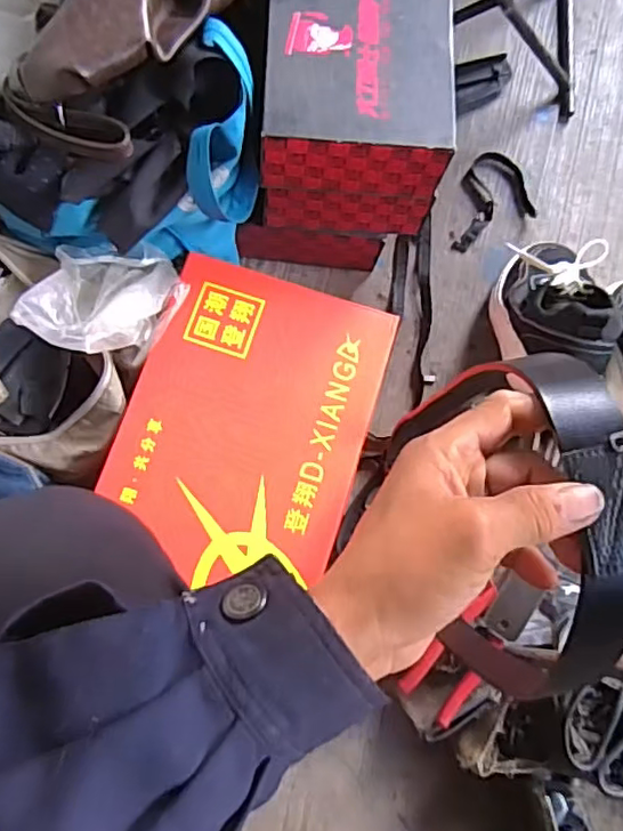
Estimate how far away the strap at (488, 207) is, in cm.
81.7
